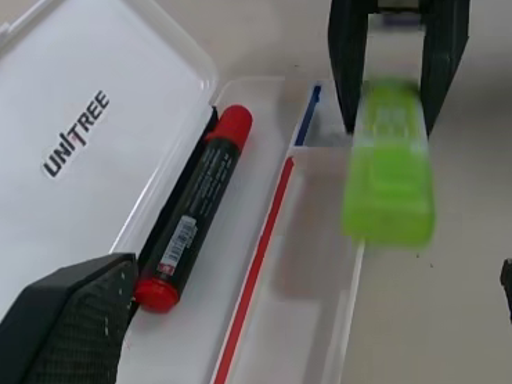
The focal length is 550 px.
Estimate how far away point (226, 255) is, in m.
0.23
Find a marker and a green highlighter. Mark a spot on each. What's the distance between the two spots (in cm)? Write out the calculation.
Marker: at (161, 284), depth ≈ 20.8 cm
Green highlighter: at (388, 197), depth ≈ 16.7 cm
Offset across the image ≈ 8.4 cm
Depth offset = 20.8 - 16.7 = 4.1 cm
Total distance = √(offset across the image² + depth offset²) = √(8.4² + 4.1²) = 9.3 cm
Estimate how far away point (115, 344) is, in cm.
9.2
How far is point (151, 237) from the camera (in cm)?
23.0
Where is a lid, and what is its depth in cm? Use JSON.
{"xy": [40, 162], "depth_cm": 21.1}
